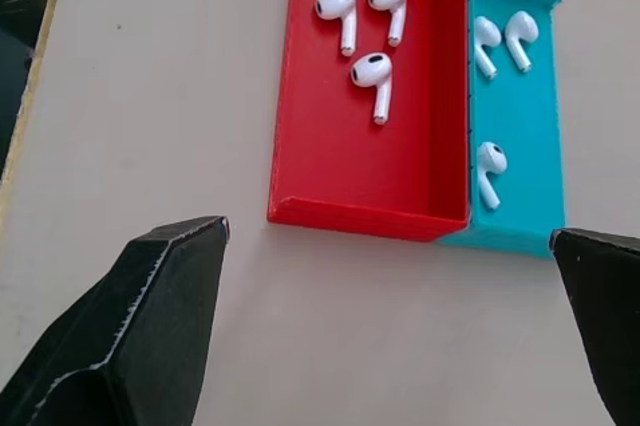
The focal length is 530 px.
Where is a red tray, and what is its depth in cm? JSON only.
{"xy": [352, 174], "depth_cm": 22.7}
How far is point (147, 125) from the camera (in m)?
0.204
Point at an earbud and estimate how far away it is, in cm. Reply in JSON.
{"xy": [338, 3], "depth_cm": 23.5}
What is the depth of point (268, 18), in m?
0.236
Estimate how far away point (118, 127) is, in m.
0.200
